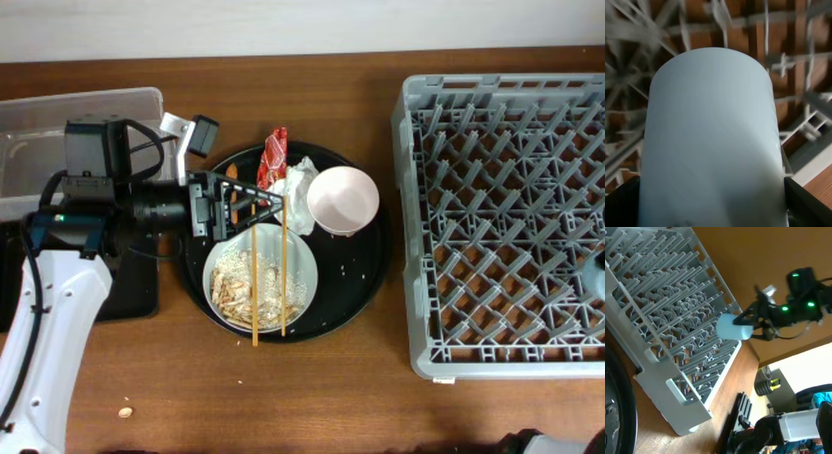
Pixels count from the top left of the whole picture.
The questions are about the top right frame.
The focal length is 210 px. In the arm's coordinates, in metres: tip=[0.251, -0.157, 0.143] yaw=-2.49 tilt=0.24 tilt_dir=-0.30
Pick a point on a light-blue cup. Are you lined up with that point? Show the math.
Light-blue cup: at (712, 126)
Where the gripper would land: (706, 187)
Offset right in the image ≈ 0.003 m
Offset up in the image ≈ 0.032 m
Image right, in the arm's axes = (cos(yaw), sin(yaw)) = (cos(-2.49), sin(-2.49)) = (-0.795, -0.606)
Image up, in the arm's axes = (-sin(yaw), cos(yaw)) = (0.606, -0.795)
Move = offset right × image right + offset up × image up = 0.003 × (-0.795, -0.606) + 0.032 × (0.606, -0.795) = (0.017, -0.027) m
New position = tip + move = (0.251, -0.157) + (0.017, -0.027) = (0.268, -0.184) m
Distance to move = √(0.017² + (-0.027)²) = 0.032 m
Lined up (within 0.02 m)? 0.032 ≥ 0.02, so no
